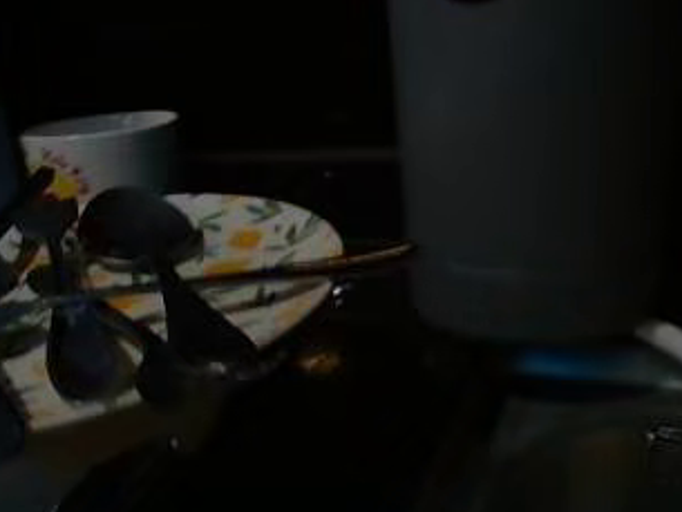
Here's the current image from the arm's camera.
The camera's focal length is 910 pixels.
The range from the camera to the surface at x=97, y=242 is 32.4 cm.
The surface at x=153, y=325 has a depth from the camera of 24.3 cm.
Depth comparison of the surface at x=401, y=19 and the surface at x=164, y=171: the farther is the surface at x=164, y=171.
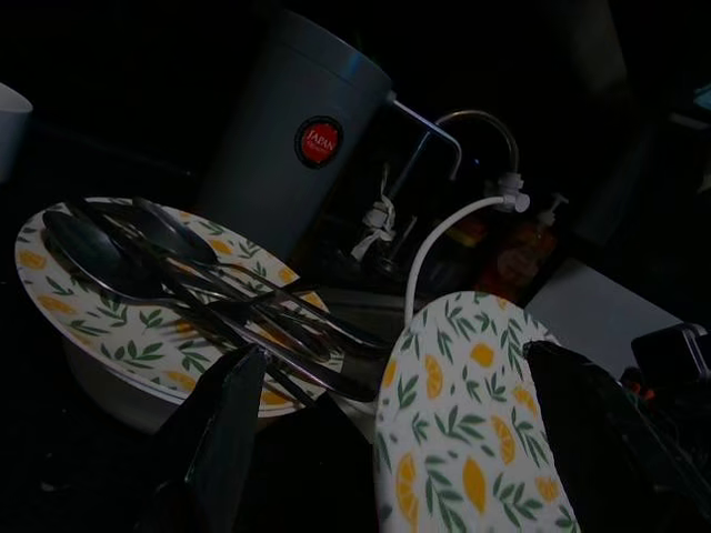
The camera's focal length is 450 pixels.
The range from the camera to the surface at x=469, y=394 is 21.4 cm.
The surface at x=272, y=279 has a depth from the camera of 33.6 cm.
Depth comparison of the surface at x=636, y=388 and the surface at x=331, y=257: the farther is the surface at x=331, y=257.
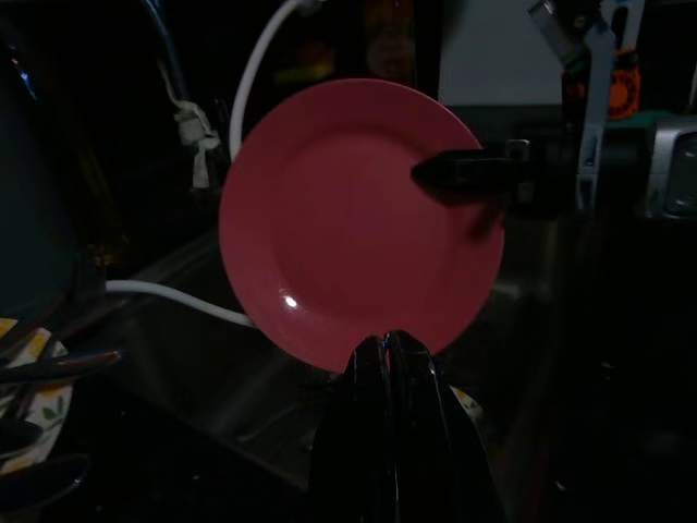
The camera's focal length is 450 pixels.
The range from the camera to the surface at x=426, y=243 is 31.7 cm.
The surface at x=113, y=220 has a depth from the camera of 42.3 cm.
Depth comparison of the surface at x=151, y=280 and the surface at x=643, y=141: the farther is the surface at x=151, y=280.
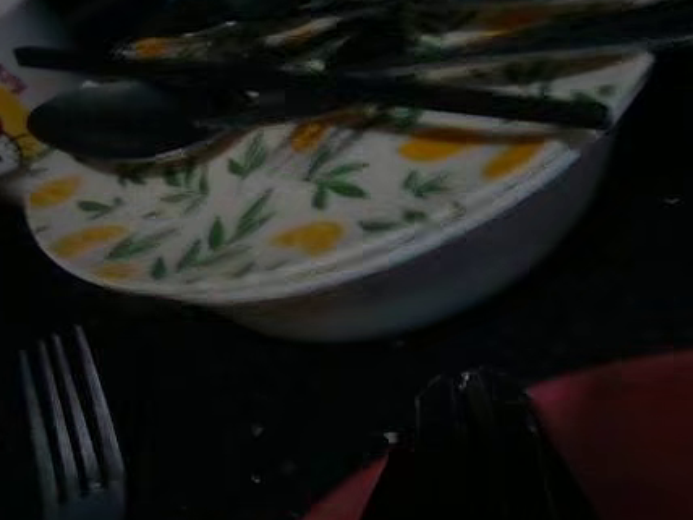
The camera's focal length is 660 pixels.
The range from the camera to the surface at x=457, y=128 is 14.3 cm.
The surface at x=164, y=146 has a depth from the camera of 18.5 cm.
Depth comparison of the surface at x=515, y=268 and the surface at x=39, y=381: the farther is the surface at x=39, y=381.
